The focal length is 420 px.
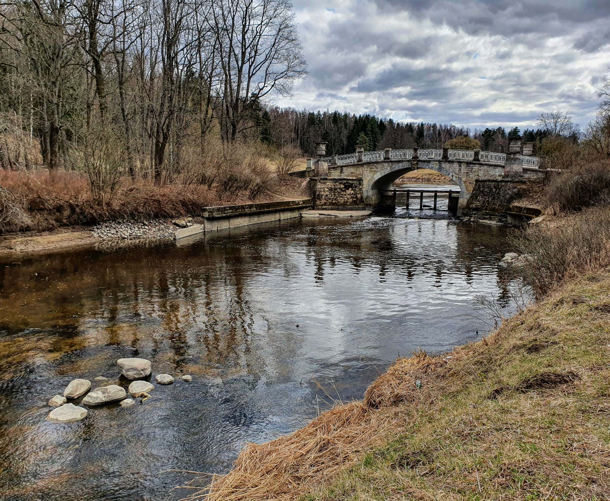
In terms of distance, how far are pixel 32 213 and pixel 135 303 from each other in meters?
9.12

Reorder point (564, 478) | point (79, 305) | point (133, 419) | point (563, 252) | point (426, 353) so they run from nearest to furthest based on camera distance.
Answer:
point (564, 478) → point (133, 419) → point (426, 353) → point (563, 252) → point (79, 305)

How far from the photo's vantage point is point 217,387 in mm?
6215

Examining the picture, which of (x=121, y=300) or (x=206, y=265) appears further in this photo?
(x=206, y=265)

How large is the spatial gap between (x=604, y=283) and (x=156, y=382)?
6727 millimetres

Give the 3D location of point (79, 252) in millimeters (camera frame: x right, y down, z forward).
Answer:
(-8379, 72, 15531)

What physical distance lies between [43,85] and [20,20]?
13.9ft

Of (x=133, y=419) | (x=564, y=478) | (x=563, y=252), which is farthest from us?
(x=563, y=252)

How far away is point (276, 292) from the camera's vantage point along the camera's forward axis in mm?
11227

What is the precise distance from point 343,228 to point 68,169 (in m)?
14.2

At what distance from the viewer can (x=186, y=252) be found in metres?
16.3

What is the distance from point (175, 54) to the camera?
23188 millimetres

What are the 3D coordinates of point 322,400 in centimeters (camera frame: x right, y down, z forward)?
(25, 210, 584)

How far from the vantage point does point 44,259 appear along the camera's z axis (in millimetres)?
14180

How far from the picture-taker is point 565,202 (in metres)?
17.7

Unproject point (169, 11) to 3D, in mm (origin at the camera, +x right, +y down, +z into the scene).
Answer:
(-7258, -12787, 22312)

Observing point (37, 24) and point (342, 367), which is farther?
point (37, 24)

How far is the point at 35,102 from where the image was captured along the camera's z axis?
20.6 m

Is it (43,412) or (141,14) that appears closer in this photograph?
(43,412)

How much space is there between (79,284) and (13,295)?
1.55 meters

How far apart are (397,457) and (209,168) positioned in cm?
2225

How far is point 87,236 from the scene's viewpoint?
17.1 m

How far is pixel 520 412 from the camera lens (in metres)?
3.32
